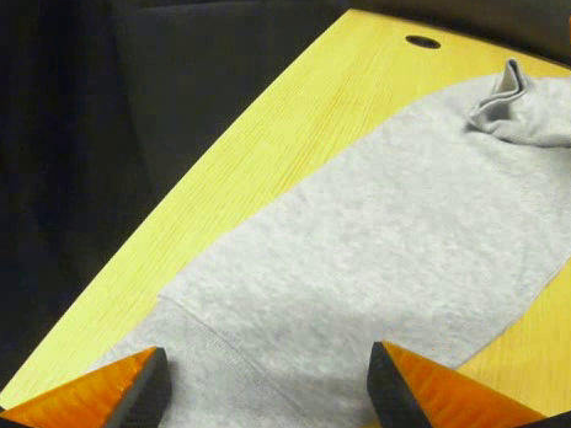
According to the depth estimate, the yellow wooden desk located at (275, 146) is 0.280 m from the camera.
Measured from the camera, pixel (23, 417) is 0.079 m away.
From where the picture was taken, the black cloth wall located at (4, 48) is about 0.330 m away.
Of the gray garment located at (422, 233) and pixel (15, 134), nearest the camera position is the gray garment located at (422, 233).
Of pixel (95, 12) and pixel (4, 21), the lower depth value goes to pixel (4, 21).
